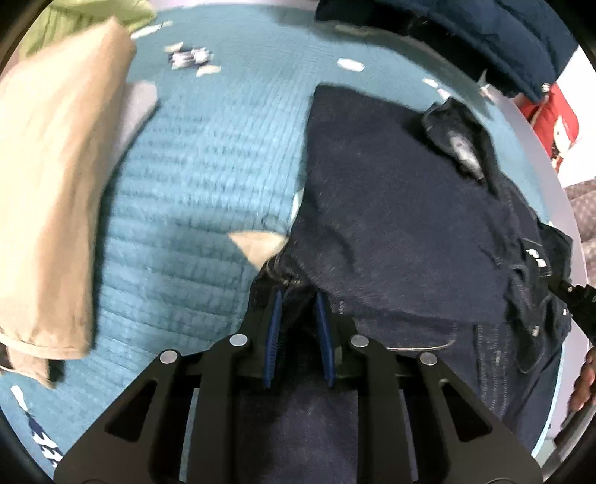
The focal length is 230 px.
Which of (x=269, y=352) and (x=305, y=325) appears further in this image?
(x=305, y=325)

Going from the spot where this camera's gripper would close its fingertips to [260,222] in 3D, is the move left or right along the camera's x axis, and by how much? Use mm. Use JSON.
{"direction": "left", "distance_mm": 25}

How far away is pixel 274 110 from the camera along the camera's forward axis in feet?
0.644

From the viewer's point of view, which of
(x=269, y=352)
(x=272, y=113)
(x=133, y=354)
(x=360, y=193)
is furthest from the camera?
(x=272, y=113)

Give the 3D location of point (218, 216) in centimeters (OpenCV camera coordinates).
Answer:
(-5.4, -1.6, 14.8)

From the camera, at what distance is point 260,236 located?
149 mm

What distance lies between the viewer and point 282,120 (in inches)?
7.58

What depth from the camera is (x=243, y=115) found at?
0.613 feet

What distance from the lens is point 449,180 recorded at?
0.197 meters

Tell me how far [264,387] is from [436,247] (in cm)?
16.0

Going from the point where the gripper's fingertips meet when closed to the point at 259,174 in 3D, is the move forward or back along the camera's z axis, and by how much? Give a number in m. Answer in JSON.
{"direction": "forward", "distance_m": 0.036}

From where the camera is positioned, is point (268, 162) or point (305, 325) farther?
point (268, 162)

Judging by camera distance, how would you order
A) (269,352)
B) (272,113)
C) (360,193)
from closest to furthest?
1. (269,352)
2. (360,193)
3. (272,113)

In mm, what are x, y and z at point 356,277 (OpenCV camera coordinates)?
(35, 23, 136)

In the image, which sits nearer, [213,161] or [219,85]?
[213,161]

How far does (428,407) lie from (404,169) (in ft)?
0.601

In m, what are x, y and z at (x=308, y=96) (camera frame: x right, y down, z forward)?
(0.011, -0.156, 0.215)

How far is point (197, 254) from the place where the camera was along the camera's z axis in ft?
0.447

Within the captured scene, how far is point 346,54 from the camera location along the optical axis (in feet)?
0.958

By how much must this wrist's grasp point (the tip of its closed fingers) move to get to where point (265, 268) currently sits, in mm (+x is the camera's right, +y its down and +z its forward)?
(-19, -18, 2)

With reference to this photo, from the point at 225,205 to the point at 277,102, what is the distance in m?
0.128

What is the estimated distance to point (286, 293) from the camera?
127mm

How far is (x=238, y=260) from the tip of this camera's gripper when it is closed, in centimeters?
4.5

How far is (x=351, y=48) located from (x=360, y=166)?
1.124 feet

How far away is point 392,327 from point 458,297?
0.237 feet

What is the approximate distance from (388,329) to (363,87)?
0.291 m

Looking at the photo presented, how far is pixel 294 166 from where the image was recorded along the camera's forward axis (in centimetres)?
17.5
